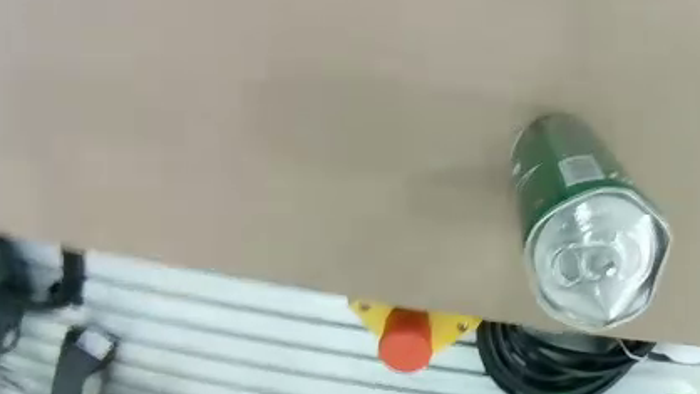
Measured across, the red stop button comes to 3.1 cm.
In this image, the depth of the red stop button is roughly 36.8 cm.
